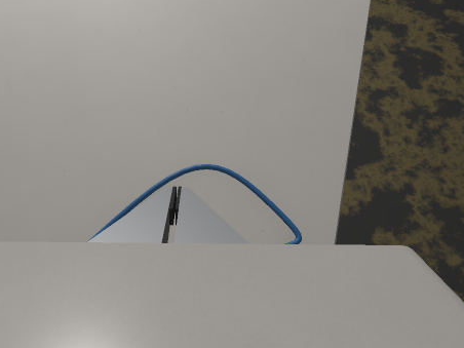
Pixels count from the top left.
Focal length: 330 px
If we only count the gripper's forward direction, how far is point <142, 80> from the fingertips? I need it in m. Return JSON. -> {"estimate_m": 0.348}
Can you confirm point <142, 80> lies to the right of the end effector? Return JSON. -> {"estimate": false}
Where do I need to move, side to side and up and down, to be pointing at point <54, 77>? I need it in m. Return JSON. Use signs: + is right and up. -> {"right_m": -0.206, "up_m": 0.007}
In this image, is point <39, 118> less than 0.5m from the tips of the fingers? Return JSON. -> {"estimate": true}
